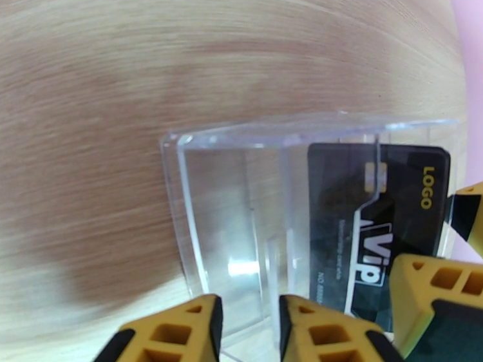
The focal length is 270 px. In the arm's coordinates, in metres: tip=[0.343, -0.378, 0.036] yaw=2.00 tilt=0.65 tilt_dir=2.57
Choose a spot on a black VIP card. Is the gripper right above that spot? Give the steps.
Black VIP card: pixel (397, 183)
Going straight down, the gripper lands at: (216, 275)
Error right in the picture ≈ 0.047 m
Error up in the picture ≈ 0.045 m
Picture right, in the arm's axes = (cos(yaw), sin(yaw)) = (cos(2.00), sin(2.00)) = (-0.416, 0.909)
Picture up, in the arm's axes = (-sin(yaw), cos(yaw)) = (-0.909, -0.416)
Move = error right · picture right + error up · picture up = 0.047 · (-0.416, 0.909) + 0.045 · (-0.909, -0.416) = (-0.060, 0.024) m
Target = tip + move = (0.343, -0.378) + (-0.060, 0.024) = (0.283, -0.354) m
Length of the move = √((-0.060)² + 0.024²) = 0.065 m
Lined up (within 0.02 m)? 0.065 ≥ 0.02, so no
